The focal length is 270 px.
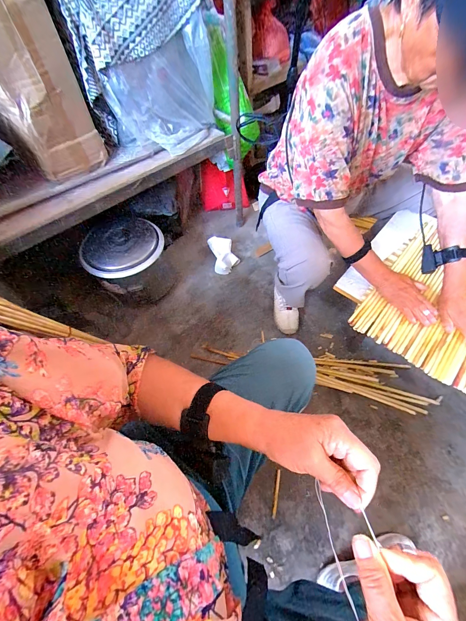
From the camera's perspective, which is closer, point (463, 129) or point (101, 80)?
point (463, 129)

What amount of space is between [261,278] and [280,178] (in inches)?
17.30

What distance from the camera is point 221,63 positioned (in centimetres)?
94.4

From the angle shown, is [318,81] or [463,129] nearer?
[318,81]

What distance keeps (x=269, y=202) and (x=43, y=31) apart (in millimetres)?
617

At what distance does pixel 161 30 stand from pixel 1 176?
0.563 meters

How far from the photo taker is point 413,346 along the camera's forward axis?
1.925 ft

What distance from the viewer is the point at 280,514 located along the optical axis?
68.0cm

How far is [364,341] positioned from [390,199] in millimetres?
486

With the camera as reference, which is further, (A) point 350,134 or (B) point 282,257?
(B) point 282,257

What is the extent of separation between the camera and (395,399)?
83.2 centimetres

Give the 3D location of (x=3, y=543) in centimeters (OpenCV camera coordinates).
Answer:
(-11.9, 12.4, 14.2)

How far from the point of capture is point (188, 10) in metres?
0.807

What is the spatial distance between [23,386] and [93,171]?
804 millimetres

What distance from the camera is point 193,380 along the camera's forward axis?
0.331m

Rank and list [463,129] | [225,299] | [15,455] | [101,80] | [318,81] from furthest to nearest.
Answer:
[225,299] → [101,80] → [463,129] → [318,81] → [15,455]

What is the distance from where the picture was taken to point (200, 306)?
108.3 centimetres

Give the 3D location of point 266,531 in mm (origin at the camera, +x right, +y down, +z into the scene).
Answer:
(93, 593, 664)

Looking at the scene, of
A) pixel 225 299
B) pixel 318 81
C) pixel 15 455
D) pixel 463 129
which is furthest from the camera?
pixel 225 299

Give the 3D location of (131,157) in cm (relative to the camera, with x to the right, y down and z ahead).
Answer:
(-30.6, -46.5, 88.5)

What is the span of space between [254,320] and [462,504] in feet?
2.735

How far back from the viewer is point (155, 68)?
811 millimetres

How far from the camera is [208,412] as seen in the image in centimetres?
29.2
